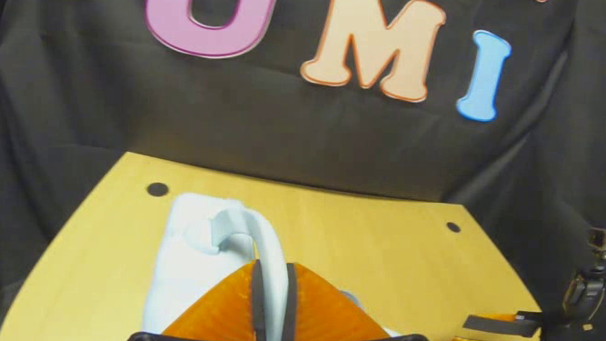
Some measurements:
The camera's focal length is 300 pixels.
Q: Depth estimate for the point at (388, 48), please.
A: 58.8cm
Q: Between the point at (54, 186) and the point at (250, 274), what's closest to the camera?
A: the point at (250, 274)
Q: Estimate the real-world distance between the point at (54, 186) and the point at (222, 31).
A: 71.8cm
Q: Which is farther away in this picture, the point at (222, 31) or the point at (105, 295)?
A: the point at (222, 31)
